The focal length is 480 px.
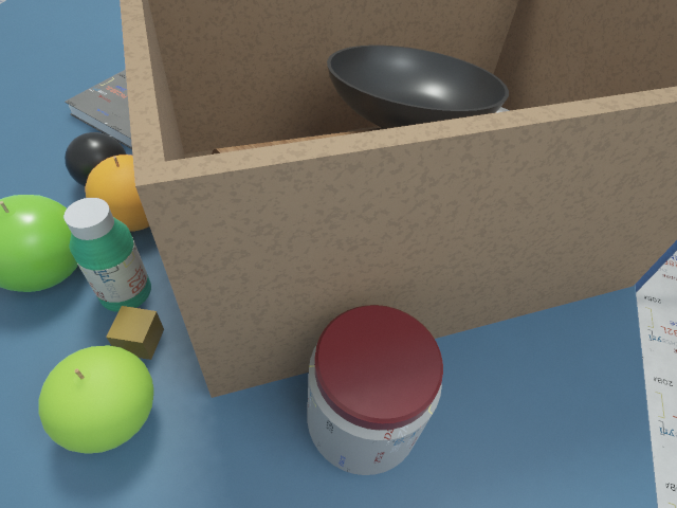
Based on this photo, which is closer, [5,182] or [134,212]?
[134,212]

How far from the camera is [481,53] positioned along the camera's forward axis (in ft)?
1.820

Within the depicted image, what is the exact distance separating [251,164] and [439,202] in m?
0.111

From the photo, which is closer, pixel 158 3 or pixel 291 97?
pixel 158 3

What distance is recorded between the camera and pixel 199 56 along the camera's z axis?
457mm

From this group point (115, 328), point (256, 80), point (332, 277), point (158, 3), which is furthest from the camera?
point (256, 80)

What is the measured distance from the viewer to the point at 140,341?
1.189 ft

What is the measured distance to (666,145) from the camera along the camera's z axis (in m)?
0.294

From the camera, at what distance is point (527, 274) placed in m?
0.372

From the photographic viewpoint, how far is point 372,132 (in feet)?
0.750

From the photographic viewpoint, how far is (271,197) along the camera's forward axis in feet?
0.738

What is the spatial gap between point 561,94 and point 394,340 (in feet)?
1.126

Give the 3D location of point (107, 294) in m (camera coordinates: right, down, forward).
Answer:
(-0.187, 0.033, 0.389)

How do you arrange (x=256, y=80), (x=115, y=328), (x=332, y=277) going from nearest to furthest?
(x=332, y=277) < (x=115, y=328) < (x=256, y=80)

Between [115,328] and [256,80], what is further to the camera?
[256,80]

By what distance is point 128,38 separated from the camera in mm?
268

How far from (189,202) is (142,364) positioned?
0.175 meters

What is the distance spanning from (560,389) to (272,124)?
0.391 m

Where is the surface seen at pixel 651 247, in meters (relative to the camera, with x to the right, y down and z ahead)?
(0.263, -0.006, 0.404)

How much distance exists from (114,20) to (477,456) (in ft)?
2.470

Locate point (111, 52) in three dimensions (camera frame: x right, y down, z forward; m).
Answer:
(-0.312, -0.277, 0.661)

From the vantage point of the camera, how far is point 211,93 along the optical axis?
1.607 feet

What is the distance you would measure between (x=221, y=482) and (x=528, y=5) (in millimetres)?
531
